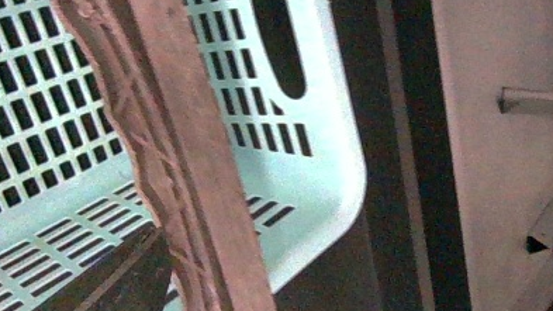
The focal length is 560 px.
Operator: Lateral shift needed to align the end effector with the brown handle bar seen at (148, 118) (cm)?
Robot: Looks like 5.8 cm left.
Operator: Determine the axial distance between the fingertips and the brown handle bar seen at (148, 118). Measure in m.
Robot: Close to 0.046 m.
